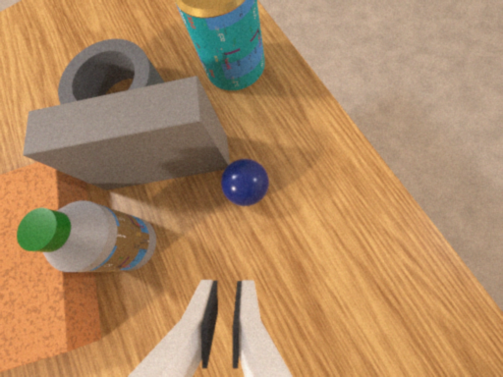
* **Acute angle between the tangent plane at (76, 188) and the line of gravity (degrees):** 0
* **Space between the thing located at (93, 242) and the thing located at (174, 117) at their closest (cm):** 3.8
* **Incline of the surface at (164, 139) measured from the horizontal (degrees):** 90
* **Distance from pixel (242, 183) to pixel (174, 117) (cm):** 8.1
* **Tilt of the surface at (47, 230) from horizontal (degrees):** 0
